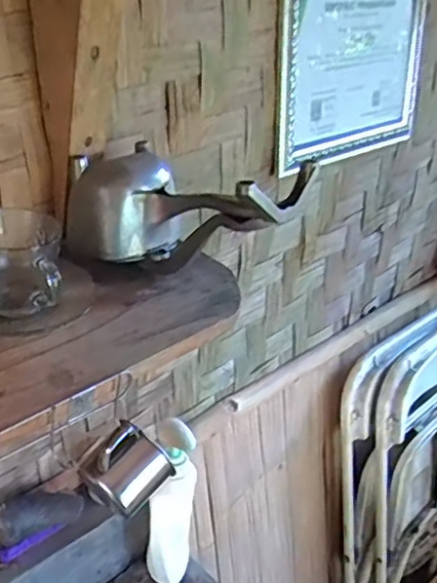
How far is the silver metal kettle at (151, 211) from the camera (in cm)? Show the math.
Edge pixels: (71, 158), (309, 188)
Real size: about 22.6 cm
Apparent size = sqrt((309 - 71)^2 + (188 - 158)^2) = 240 px
Focal length: about 630 px
Distance = focal length * real size / apparent size = 630 * 22.6 / 240 = 59.3 cm
